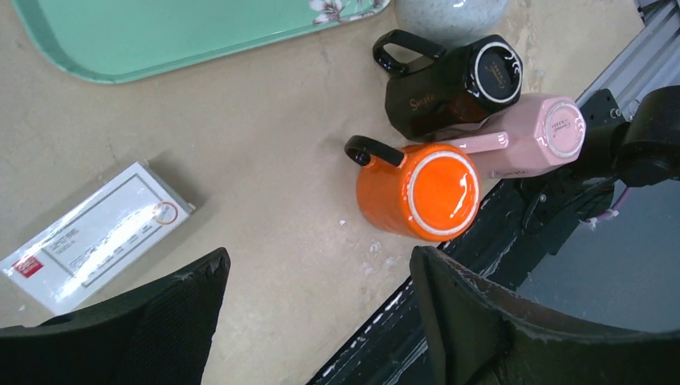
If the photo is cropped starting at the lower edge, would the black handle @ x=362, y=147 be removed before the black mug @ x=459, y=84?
yes

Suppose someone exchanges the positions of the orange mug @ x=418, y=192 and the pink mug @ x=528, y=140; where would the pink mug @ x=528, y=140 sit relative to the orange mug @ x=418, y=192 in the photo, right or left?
left

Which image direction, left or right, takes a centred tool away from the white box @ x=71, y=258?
right

